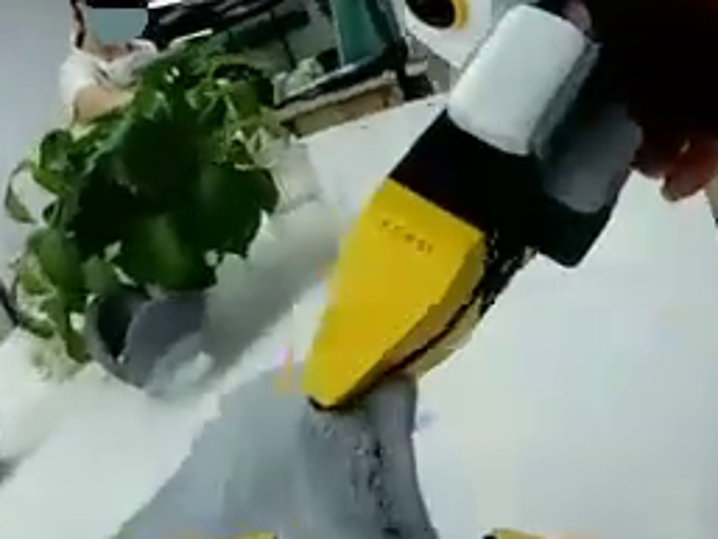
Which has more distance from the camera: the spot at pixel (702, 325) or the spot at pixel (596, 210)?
The spot at pixel (702, 325).

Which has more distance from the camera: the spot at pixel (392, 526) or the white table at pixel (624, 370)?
The white table at pixel (624, 370).

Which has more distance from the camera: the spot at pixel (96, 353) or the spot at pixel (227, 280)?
The spot at pixel (227, 280).

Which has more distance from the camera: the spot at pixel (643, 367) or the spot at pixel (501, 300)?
The spot at pixel (501, 300).

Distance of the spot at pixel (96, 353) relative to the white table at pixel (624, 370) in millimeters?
525 mm.

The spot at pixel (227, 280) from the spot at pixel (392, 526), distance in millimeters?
689 mm.

